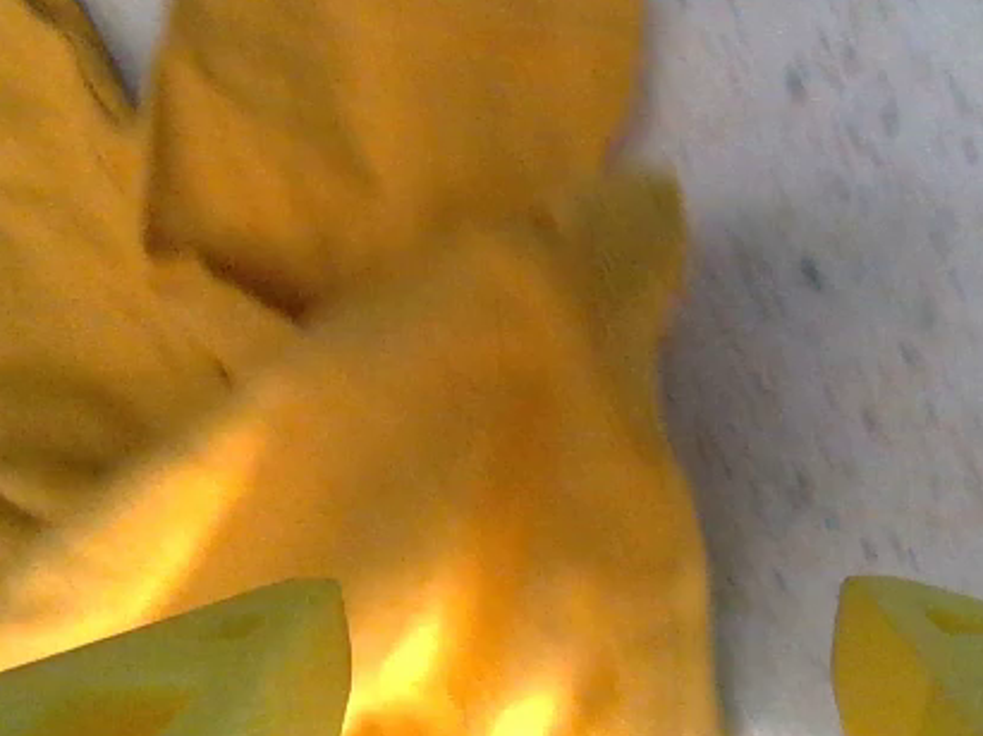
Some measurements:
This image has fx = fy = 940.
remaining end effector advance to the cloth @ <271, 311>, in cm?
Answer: 7.0
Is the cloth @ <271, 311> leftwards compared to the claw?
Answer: yes
